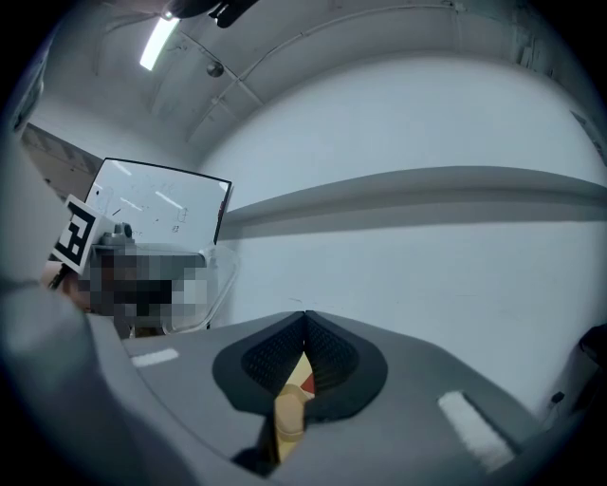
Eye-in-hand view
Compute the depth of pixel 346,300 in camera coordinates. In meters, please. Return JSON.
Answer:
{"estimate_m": 0.560}
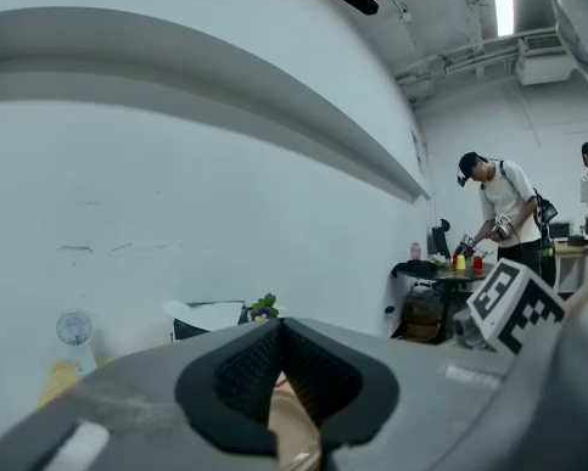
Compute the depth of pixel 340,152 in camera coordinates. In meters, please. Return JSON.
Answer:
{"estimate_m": 0.900}
